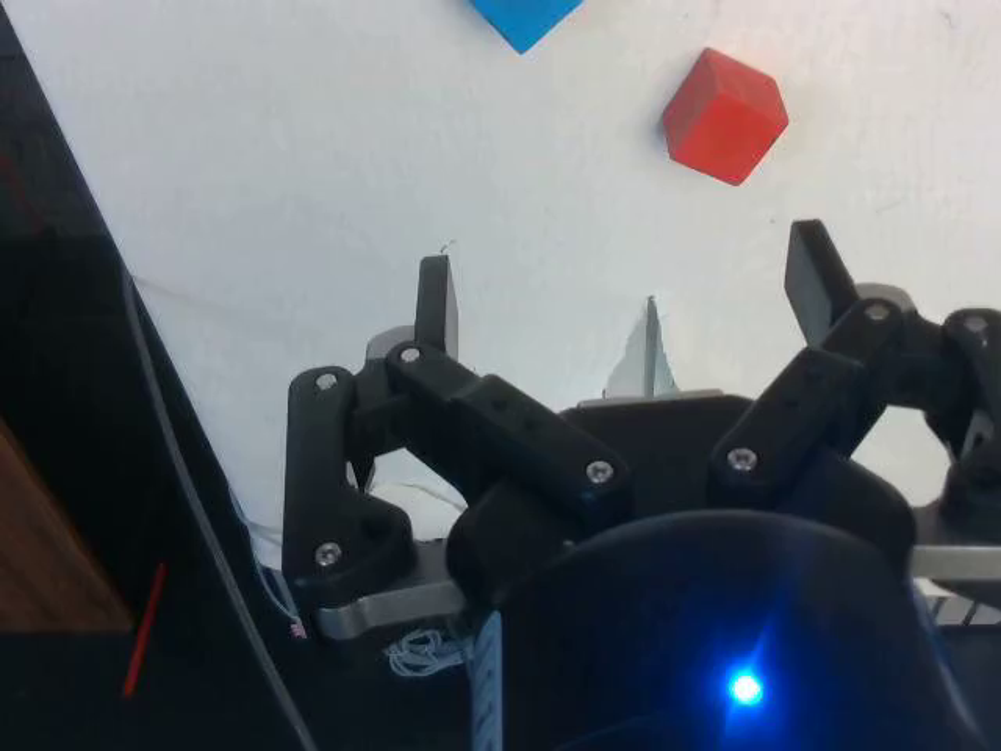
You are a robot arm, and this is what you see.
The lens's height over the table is 53 cm.
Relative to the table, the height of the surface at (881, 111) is 0 cm.
